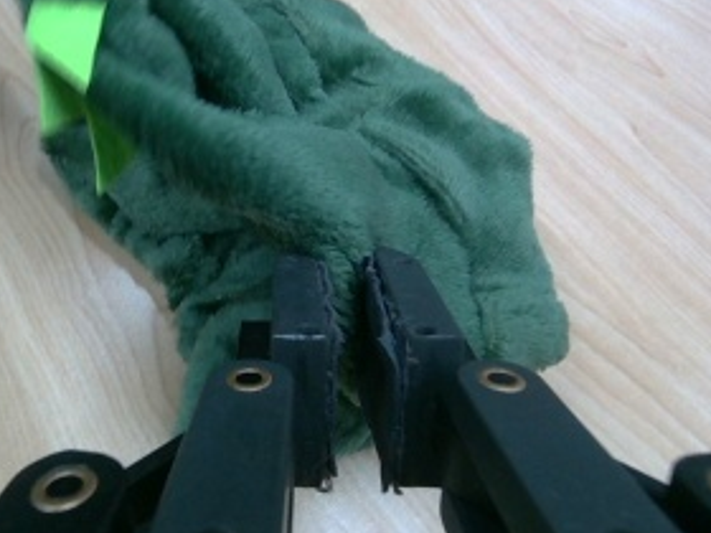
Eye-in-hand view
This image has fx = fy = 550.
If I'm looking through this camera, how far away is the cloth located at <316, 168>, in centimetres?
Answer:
10.5 centimetres
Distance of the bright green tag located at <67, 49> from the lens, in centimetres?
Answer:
12.1 centimetres
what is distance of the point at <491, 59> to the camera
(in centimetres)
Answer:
27.8 centimetres
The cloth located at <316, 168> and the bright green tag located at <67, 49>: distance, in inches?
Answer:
2.7 inches
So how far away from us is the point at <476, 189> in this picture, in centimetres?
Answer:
15.1 centimetres
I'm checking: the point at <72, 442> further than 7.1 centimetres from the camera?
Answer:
yes
